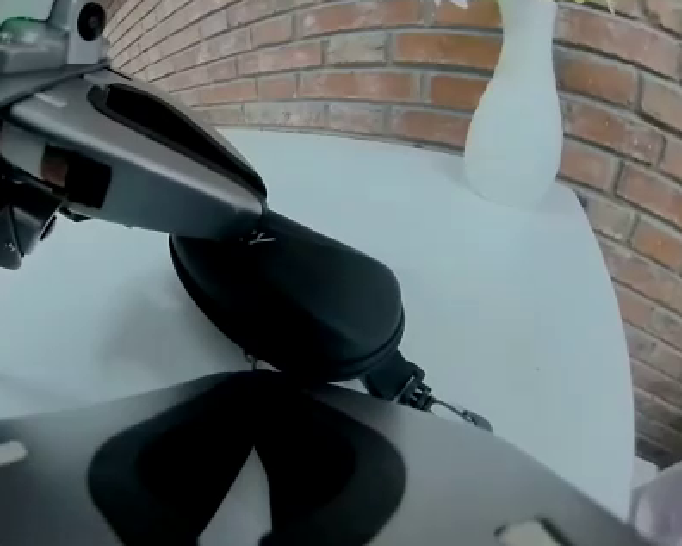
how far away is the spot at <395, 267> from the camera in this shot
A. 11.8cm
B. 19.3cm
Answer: B
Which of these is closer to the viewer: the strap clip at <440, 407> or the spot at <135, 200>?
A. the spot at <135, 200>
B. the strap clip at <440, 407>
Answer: A
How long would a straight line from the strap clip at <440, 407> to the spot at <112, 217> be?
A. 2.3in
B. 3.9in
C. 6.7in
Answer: C
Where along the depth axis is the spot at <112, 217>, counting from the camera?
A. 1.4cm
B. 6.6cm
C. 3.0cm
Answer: B
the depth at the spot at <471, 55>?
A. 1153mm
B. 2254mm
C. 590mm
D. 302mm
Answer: D
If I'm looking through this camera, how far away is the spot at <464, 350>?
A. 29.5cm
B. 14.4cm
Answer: B
